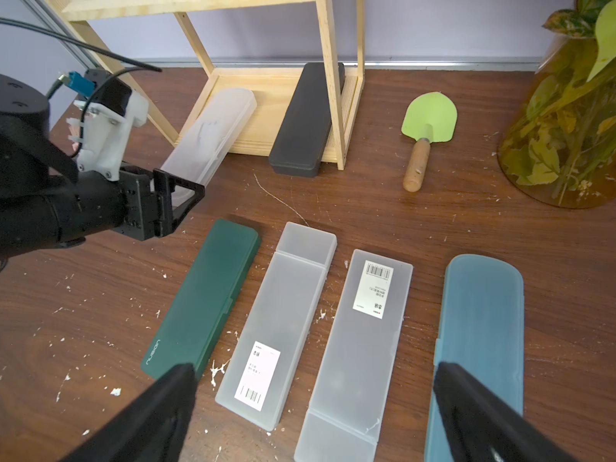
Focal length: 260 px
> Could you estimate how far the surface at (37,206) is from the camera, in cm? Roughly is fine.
About 21 cm
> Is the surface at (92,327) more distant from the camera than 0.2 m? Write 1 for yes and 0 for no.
1
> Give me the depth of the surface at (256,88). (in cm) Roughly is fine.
About 47 cm
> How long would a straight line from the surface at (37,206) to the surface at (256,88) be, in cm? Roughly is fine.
About 37 cm
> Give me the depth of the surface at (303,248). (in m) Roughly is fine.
About 0.34 m
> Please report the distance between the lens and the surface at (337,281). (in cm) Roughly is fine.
About 34 cm
